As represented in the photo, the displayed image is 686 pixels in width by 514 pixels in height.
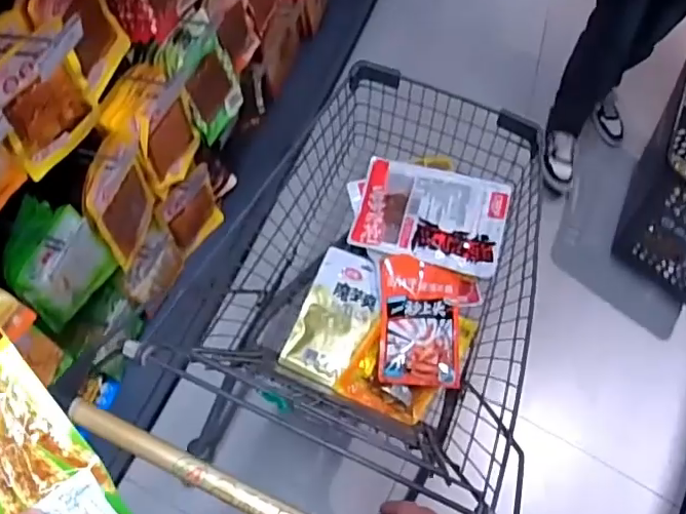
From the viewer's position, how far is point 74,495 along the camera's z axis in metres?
0.380

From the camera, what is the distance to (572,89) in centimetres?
168.3

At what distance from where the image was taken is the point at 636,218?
5.589 ft

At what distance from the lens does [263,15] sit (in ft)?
5.070

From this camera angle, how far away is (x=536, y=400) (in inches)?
63.75

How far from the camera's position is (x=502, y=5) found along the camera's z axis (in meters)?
2.314

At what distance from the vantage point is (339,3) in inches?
82.88
